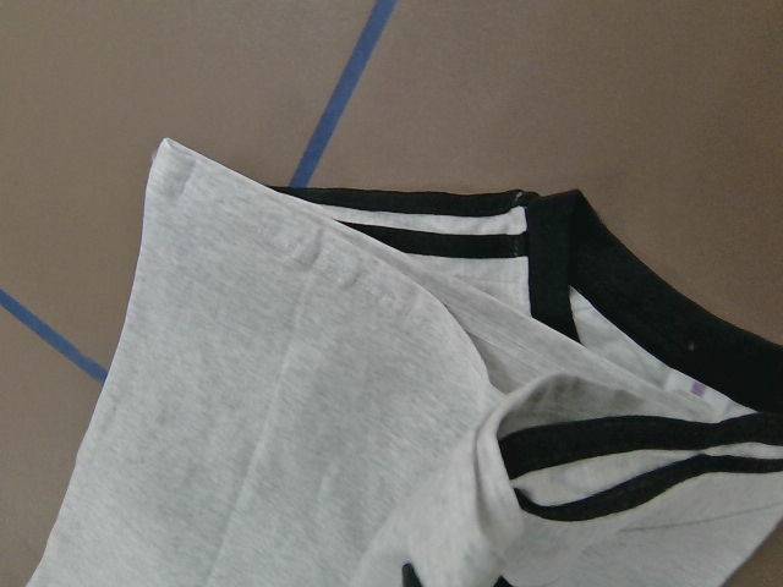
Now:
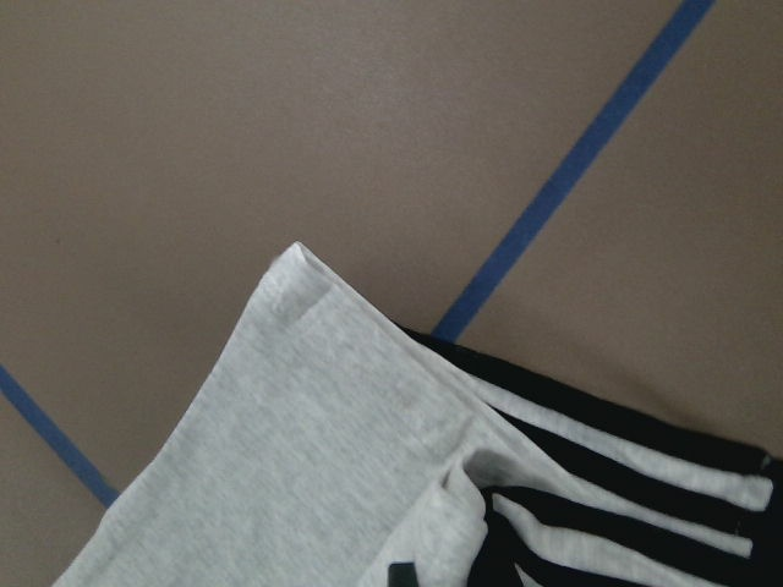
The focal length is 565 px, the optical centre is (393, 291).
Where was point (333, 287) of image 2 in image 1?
[196, 162]
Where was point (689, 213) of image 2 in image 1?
[437, 54]
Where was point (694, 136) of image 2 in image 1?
out of view
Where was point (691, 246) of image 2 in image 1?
[441, 79]
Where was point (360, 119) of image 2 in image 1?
[199, 29]
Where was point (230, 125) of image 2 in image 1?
[110, 55]
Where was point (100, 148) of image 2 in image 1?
[24, 94]
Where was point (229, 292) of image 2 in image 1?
[133, 185]
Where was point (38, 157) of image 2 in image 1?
out of view
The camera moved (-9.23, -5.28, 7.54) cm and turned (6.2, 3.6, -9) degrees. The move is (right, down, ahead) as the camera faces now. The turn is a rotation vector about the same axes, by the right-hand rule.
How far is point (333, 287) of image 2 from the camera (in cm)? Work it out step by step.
Same point in image 1: (196, 162)
Lens distortion: small
Without the rotation = (196, 162) rotated by (-6.2, -3.6, 9) degrees = (178, 191)
Parallax in x = 178 - 333 = -155 px
Pixels from centre = 178 - 393 = -215 px
Depth = (focal length × move right - pixels from centre × move ahead) / parallax = (565 × (-9.23) - (-215) × 7.54) / (-155) = (-5214.95 - (-1621.1)) / (-155) = -3593.85 / (-155) = 23.2 cm
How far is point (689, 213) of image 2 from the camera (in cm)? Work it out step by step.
Same point in image 1: (437, 54)
Lens distortion: small
Without the rotation = (437, 54) rotated by (-6.2, -3.6, 9) degrees = (431, 130)
Parallax in x = 431 - 689 = -258 px
Pixels from centre = 431 - 393 = 38 px
Depth = (focal length × move right - pixels from centre × move ahead) / parallax = (565 × (-9.23) - 38 × 7.54) / (-258) = (-5214.95 - 286.52) / (-258) = -5501.47 / (-258) = 21.3 cm
